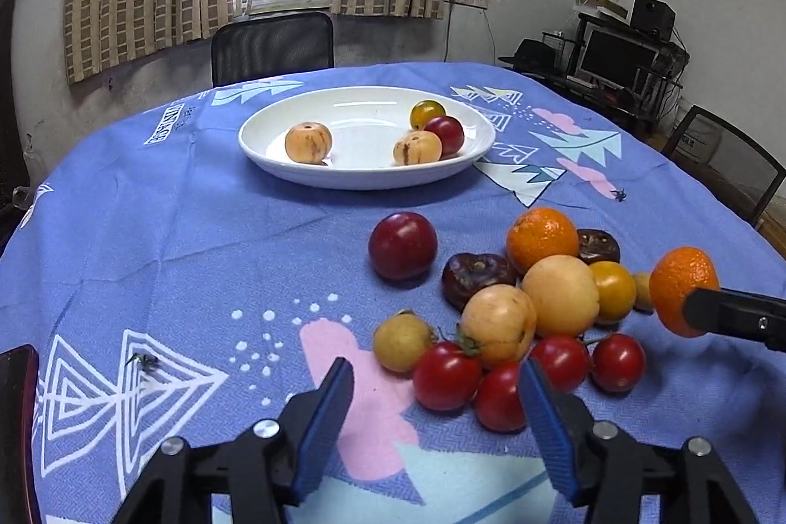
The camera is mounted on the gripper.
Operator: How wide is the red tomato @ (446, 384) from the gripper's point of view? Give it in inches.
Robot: Somewhere near 1.0 in.
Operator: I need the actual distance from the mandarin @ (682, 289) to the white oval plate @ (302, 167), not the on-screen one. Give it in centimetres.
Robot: Around 24.1 cm, point to point.
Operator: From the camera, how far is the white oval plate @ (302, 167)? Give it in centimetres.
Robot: Looks like 21.9 cm.
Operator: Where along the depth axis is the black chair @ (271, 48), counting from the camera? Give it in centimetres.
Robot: 85.4 cm from the camera.
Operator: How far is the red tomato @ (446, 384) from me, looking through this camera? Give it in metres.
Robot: Roughly 0.132 m.
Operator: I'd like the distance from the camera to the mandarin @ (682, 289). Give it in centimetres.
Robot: Roughly 12.6 cm from the viewpoint.
